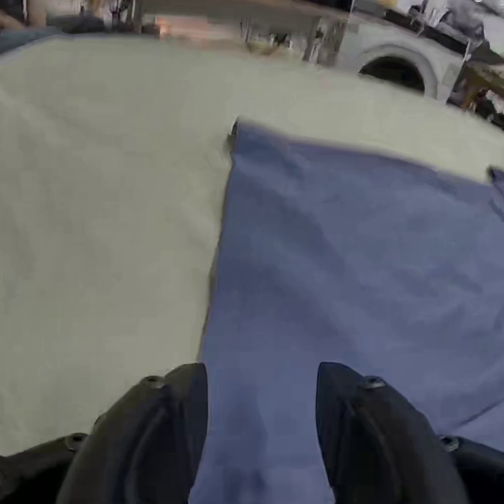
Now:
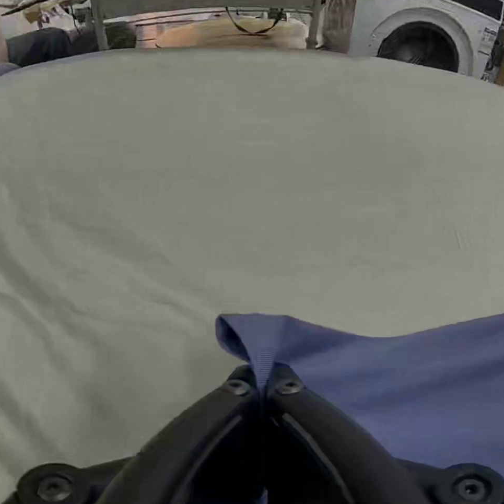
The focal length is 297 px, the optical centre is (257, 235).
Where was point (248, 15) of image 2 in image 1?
[257, 34]
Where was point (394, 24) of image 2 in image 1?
[372, 55]
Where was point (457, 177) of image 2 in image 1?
[376, 121]
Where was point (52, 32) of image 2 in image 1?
[91, 18]
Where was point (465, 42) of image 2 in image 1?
[431, 74]
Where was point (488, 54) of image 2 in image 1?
[450, 86]
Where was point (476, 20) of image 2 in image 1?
[443, 57]
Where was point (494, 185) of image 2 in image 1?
[405, 131]
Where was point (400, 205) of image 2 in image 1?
[332, 119]
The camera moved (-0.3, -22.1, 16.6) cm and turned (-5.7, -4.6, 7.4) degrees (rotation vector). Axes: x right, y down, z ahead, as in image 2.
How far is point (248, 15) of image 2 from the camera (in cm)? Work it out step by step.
Match in image 1: (257, 34)
Lens distortion: too large to triangulate
Estimated depth ~ 112.4 cm
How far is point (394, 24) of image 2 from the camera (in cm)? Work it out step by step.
Match in image 1: (372, 55)
Lens distortion: too large to triangulate
Estimated depth ~ 77.3 cm
